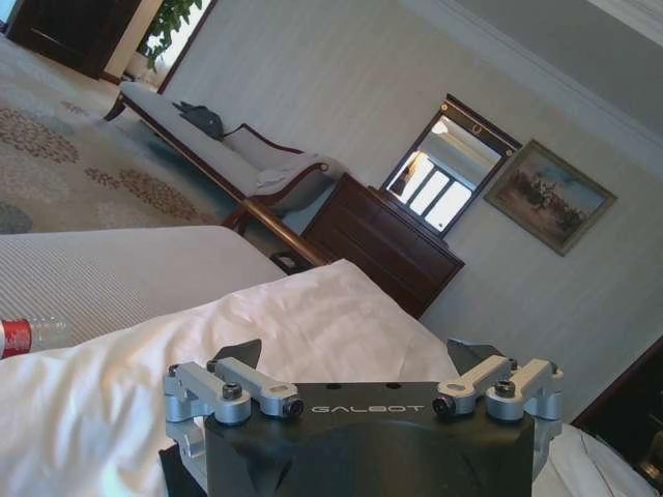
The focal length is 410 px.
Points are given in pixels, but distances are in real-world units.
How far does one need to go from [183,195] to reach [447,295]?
226.3 cm

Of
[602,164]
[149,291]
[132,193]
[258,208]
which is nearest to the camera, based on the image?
[149,291]

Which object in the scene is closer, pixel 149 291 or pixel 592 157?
pixel 149 291

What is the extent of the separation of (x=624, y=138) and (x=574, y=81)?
581 millimetres

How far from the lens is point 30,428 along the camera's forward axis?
37.2 centimetres

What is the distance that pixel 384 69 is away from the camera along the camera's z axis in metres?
3.46

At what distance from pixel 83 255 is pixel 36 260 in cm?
11.9

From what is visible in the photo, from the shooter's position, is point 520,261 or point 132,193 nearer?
point 132,193

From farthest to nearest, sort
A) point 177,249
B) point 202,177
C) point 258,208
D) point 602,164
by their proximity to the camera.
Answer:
point 202,177 → point 602,164 → point 258,208 → point 177,249

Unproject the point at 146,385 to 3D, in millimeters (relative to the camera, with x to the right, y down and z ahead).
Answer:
(-230, 162, 504)

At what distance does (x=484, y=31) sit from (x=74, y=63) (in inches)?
146.96

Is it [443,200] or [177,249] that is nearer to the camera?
[177,249]

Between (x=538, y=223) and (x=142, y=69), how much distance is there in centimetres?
471.0

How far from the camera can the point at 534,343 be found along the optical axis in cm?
336.0

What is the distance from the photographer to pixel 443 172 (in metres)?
3.40

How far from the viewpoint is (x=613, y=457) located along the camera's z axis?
5.057 ft

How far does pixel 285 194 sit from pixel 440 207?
4.334ft

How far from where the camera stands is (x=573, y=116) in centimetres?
316.6

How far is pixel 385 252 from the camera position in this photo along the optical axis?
314.3 cm

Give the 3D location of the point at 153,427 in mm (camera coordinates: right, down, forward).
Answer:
(-209, 202, 476)

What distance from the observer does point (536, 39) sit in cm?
292.6

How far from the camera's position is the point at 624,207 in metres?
3.14

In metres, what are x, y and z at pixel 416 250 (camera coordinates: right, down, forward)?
(0.631, -0.032, 3.087)
